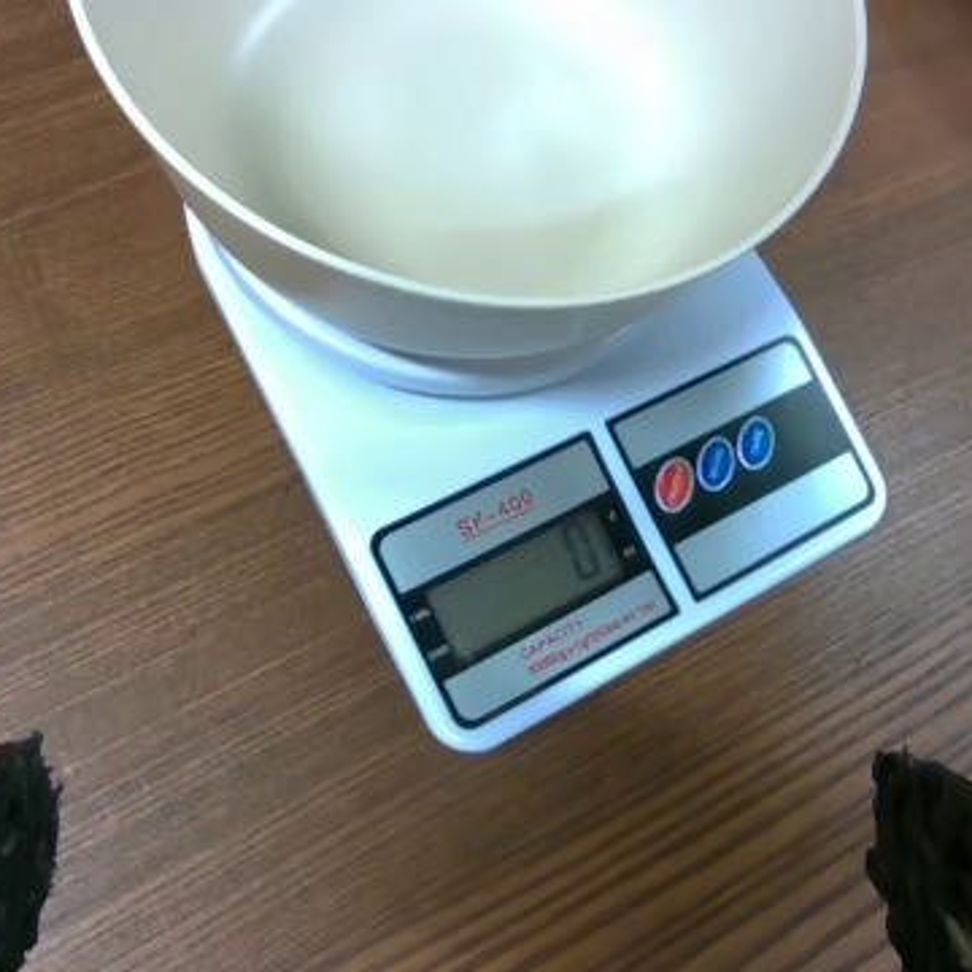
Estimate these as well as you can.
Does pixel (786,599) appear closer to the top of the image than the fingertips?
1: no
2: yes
2: yes
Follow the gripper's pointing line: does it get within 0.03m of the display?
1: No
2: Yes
1: No
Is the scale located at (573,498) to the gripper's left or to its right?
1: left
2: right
2: right
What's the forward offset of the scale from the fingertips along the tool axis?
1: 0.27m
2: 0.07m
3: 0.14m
3: 0.14m
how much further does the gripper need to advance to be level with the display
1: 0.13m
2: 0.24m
1: 0.13m
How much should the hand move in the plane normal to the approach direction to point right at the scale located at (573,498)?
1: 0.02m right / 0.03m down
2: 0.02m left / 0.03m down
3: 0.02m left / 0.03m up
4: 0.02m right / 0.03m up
1: 0.02m right / 0.03m down
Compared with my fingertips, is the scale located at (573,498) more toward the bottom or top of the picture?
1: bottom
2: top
2: top
